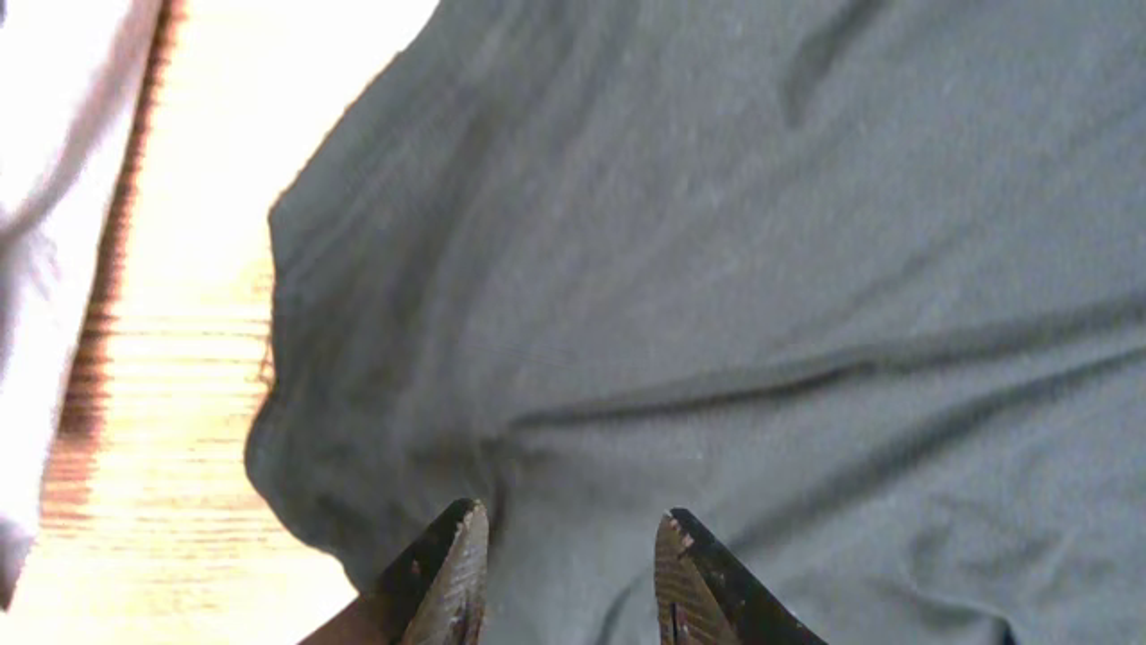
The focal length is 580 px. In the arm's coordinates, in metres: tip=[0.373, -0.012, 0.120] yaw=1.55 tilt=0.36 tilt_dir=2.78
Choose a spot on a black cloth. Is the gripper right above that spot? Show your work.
Black cloth: at (709, 248)
Where the gripper would land: (531, 372)
Offset right in the picture ~ 0.069 m
Offset up in the picture ~ 0.048 m
Picture right, in the arm's axes = (cos(yaw), sin(yaw)) = (cos(1.55), sin(1.55)) = (0.021, 1.000)
Picture up, in the arm's axes = (-sin(yaw), cos(yaw)) = (-1.000, 0.021)
Move = offset right * picture right + offset up * picture up = 0.069 * (0.021, 1.000) + 0.048 * (-1.000, 0.021) = (-0.047, 0.070) m
Goal = tip + move = (0.373, -0.012) + (-0.047, 0.070) = (0.326, 0.058) m
Length of the move = sqrt((-0.047)**2 + 0.070**2) = 0.084 m
Lined up (within 0.02 m)? 0.084 >= 0.02, so no
